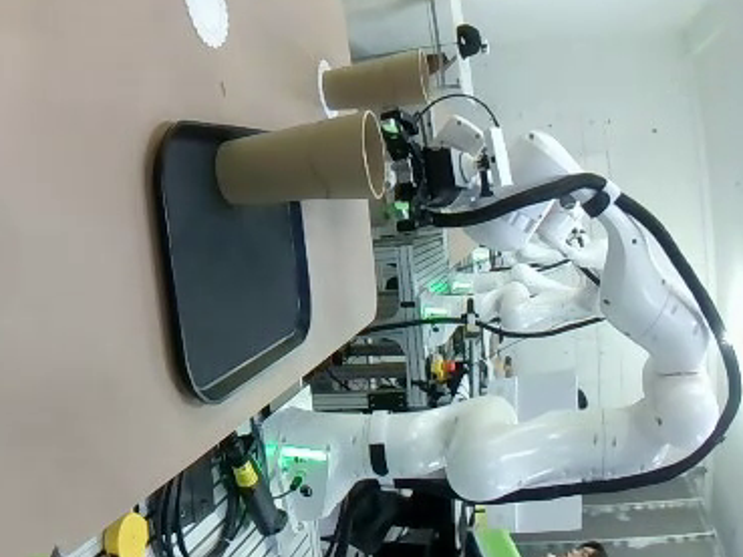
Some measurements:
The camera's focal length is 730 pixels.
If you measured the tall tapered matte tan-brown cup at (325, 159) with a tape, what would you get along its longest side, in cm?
approximately 16.9 cm

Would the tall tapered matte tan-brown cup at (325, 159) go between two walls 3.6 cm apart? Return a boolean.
false

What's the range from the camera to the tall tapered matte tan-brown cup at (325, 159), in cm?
approximately 67.2 cm

